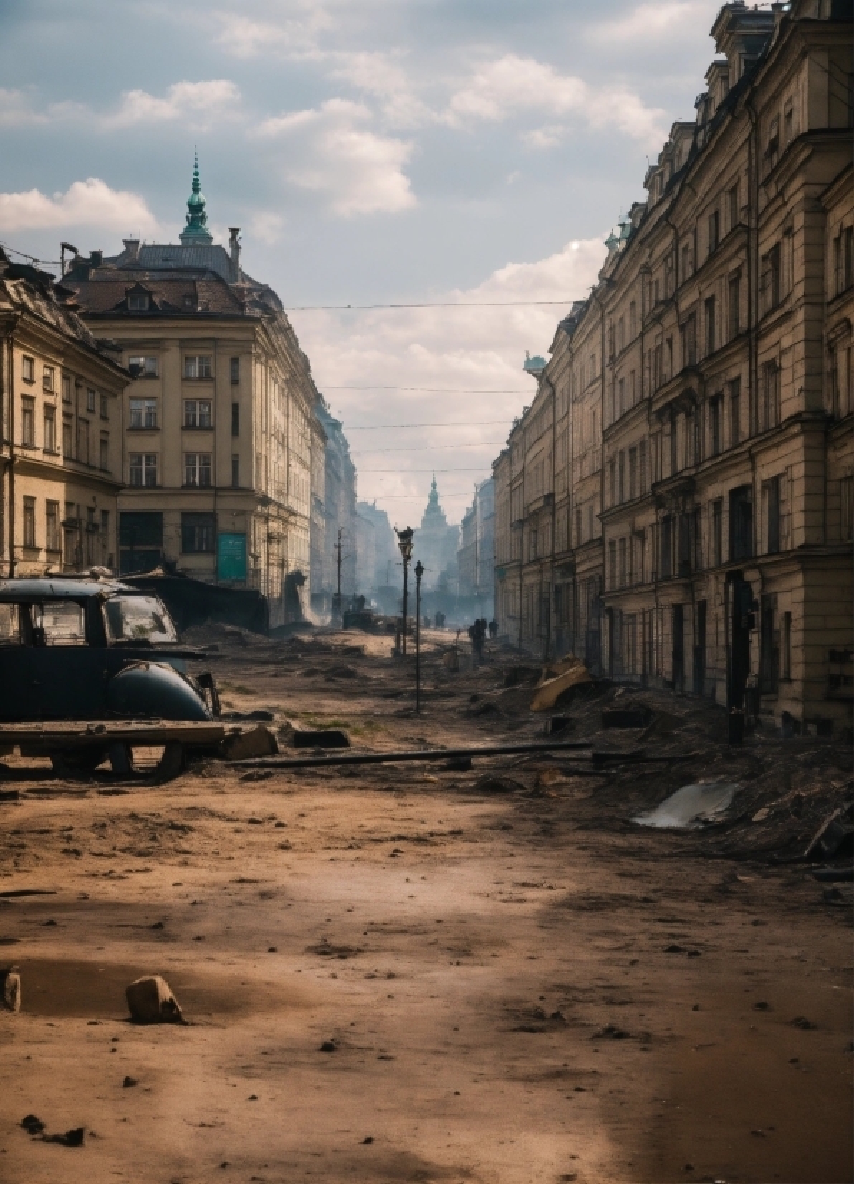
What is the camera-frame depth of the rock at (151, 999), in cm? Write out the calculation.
Edges: (126, 987), (184, 1021)
Actual size across the line of sight ≈ 34.9 cm
Size in pixels = √((184 − 126)² + (1021 − 987)²) = 67 px
Focal length ≈ 1470 px
Distance from the camera = focal length × actual size ÷ size in pixels = 1470 × 34.9 ÷ 67 = 765.7 cm
